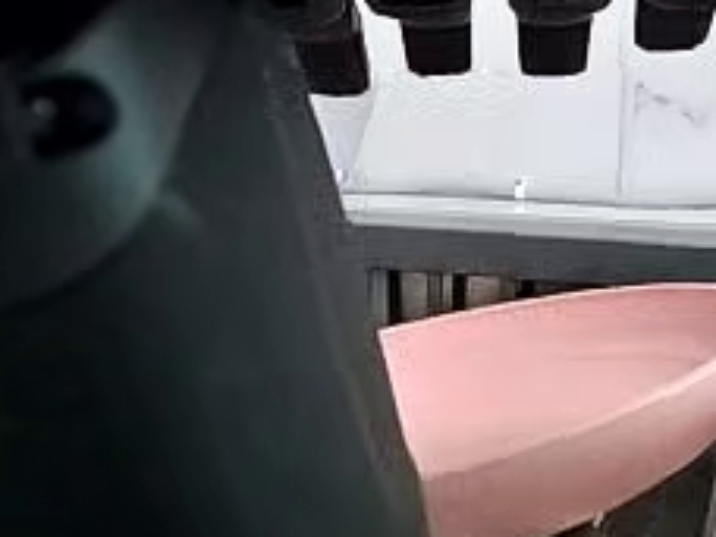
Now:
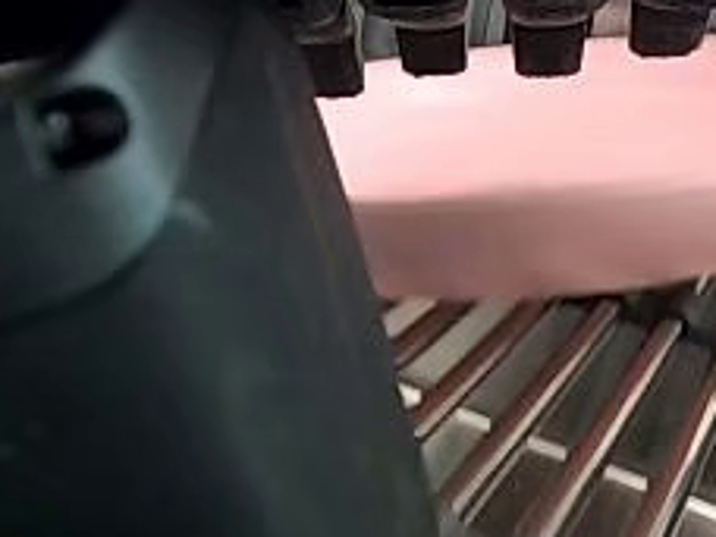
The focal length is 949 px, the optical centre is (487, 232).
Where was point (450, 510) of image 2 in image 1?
out of view
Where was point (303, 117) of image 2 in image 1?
on the gripper
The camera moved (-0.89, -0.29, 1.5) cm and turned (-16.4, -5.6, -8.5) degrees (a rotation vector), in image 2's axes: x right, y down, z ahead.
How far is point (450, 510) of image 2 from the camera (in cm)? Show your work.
Match in image 1: out of view, so can't triangulate
Depth by eye ≈ 13.8 cm
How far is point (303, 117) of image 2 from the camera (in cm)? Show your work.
Match in image 1: it moves with the camera, so can't triangulate
Depth by eye ≈ 6.6 cm
